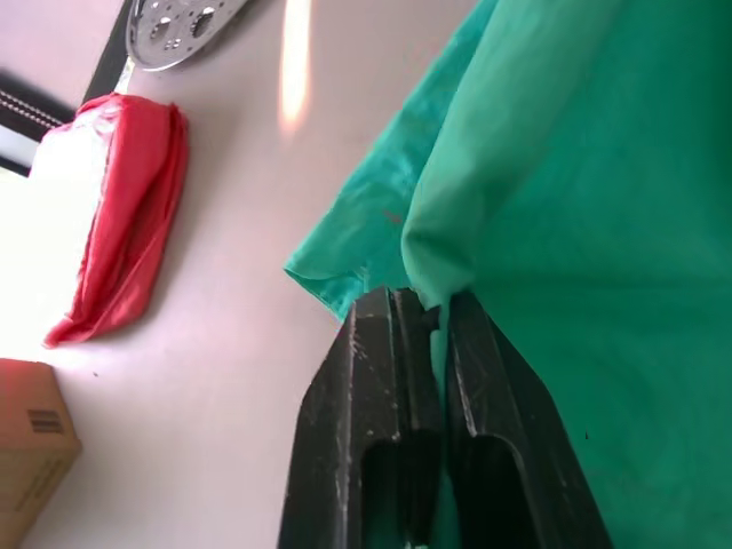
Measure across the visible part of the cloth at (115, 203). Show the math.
Physical size ≈ 16.6 cm
Edge pixels: (112, 95), (119, 326)
Apparent size = √((119 - 112)² + (326 - 95)²) = 231 px
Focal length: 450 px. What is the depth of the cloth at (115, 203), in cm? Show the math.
Distance from the camera = focal length · physical size / apparent size = 450 · 16.6 / 231 = 32.3 cm
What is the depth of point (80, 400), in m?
0.323
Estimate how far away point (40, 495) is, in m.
0.279
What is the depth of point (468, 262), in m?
0.079
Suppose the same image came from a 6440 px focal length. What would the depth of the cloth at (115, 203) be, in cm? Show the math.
Distance from the camera = focal length · physical size / apparent size = 6440 · 16.6 / 231 = 462.8 cm
